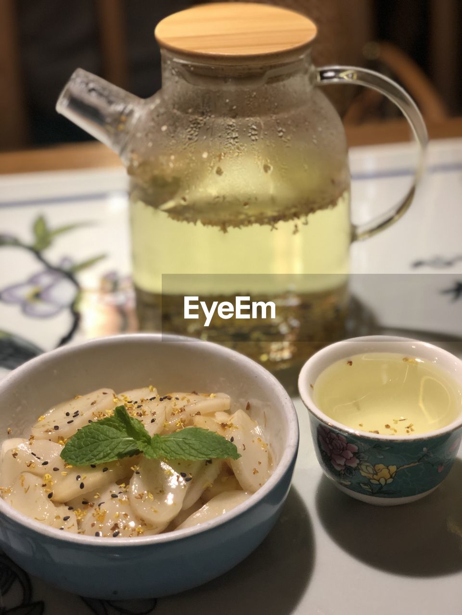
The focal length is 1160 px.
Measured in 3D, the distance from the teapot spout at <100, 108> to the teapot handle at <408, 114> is 16.0 cm.
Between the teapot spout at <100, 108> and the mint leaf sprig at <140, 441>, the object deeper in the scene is the teapot spout.
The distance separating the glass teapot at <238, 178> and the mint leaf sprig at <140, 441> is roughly 14.7 cm.
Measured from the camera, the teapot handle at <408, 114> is 58.8 cm away.
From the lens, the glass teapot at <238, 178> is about 56.9 cm away.
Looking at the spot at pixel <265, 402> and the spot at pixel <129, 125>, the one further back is the spot at pixel <129, 125>.
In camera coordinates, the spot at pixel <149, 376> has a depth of 56.3 cm.
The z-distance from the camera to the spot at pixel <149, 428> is 50.9 cm.
